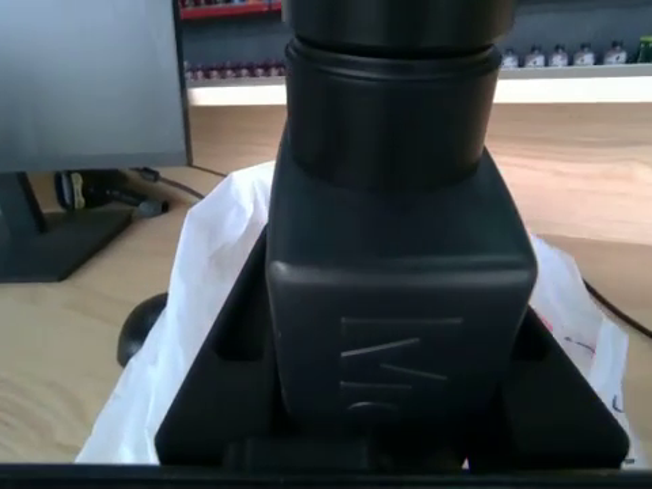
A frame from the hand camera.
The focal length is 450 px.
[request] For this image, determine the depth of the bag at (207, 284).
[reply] Approximately 28.8 centimeters.
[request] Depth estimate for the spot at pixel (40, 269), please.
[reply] I'd estimate 49.1 centimeters.
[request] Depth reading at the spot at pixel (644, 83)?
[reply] Maybe 33.8 centimeters.
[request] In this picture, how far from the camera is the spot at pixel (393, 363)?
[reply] 6.4 centimeters or so.
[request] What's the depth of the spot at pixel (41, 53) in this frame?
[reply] It's about 48.5 centimeters away.
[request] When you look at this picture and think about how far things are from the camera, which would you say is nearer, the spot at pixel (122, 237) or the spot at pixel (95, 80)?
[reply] Going with the spot at pixel (95, 80).
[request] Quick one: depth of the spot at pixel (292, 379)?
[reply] The spot at pixel (292, 379) sits about 6.7 centimeters away.
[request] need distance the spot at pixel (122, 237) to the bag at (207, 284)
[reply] Somewhere around 34.5 centimeters.
